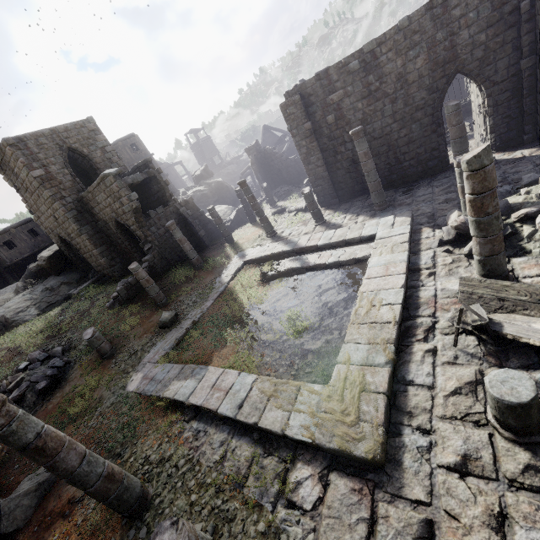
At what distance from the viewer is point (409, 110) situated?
13102 mm

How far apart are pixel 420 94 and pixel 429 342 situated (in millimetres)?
12232

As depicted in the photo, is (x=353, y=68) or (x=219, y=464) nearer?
(x=219, y=464)

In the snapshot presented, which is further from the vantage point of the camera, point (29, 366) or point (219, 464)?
point (29, 366)

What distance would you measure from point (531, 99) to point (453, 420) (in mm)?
13532

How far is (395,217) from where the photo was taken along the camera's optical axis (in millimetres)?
11344

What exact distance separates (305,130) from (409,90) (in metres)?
5.21

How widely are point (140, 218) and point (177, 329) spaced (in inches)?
323

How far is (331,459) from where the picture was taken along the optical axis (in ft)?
16.8

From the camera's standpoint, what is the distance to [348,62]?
42.6ft

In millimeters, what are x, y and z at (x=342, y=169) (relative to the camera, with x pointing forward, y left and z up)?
(16016, -4279, 5981)

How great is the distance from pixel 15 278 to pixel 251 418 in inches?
1377

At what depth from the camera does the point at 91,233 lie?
19094mm

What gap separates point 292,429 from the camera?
5605 mm

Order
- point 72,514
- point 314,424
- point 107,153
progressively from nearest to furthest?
point 314,424, point 72,514, point 107,153

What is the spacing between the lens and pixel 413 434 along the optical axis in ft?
16.0

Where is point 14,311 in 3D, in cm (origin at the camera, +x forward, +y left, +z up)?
(1948, 1842, -301)

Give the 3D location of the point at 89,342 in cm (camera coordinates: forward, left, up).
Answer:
(1174, 783, -314)

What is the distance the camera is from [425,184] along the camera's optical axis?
44.3 feet

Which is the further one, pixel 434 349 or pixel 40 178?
pixel 40 178

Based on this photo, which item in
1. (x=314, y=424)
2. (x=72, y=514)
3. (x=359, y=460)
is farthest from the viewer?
(x=72, y=514)

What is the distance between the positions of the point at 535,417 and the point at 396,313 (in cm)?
324

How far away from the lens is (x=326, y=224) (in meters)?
15.1
